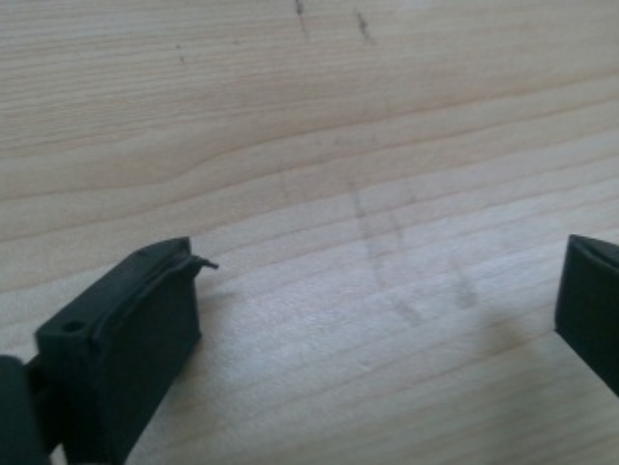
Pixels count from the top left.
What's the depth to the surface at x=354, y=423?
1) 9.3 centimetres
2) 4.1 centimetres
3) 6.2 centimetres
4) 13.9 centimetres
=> 1) 9.3 centimetres
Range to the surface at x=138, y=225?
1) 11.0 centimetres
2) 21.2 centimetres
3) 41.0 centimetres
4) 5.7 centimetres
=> 1) 11.0 centimetres
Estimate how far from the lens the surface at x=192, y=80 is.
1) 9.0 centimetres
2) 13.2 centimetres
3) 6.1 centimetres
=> 2) 13.2 centimetres
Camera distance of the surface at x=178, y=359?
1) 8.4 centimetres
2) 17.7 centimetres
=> 1) 8.4 centimetres
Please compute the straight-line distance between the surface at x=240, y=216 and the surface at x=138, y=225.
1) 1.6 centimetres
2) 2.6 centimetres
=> 2) 2.6 centimetres
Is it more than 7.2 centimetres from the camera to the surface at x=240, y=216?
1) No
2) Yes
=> 2) Yes
